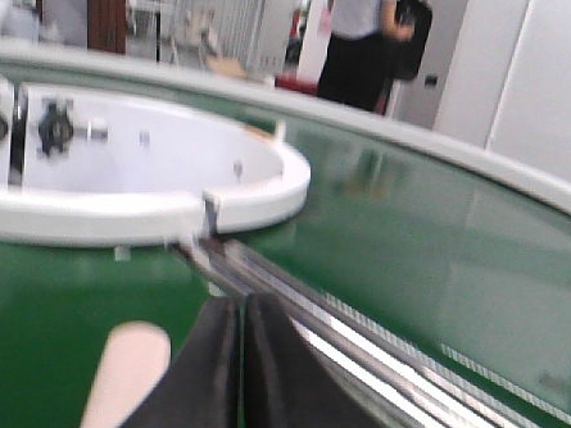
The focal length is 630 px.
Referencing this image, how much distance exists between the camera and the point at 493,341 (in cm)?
61.3

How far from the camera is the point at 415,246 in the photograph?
2.671ft

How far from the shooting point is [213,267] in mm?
630

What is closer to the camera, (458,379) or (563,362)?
(458,379)

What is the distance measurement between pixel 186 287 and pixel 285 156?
0.408 m

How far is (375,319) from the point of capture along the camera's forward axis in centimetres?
60.3

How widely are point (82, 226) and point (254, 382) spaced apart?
1.732 ft

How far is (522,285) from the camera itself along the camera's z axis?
763 mm

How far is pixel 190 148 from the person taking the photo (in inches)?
43.46

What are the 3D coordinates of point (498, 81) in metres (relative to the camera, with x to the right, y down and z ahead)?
(1.104, -0.694, 3.387)

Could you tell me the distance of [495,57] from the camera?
3381 millimetres

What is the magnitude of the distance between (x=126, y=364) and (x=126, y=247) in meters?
0.290

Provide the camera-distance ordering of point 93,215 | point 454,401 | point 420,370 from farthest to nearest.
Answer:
point 93,215, point 420,370, point 454,401

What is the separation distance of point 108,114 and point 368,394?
0.788 m

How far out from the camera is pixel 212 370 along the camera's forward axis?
10.6cm

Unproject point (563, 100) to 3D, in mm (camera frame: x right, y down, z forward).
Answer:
(1338, -552, 3176)

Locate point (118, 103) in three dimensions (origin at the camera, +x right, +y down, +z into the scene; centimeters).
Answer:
(-29.6, -19.8, 110.7)

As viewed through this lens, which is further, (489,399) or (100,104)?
(100,104)

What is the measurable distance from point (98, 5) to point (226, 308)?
1999 millimetres

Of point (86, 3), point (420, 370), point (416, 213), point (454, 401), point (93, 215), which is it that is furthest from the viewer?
point (86, 3)

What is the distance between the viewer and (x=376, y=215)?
909 millimetres

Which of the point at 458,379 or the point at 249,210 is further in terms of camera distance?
the point at 249,210

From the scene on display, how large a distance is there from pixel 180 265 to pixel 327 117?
1007 mm
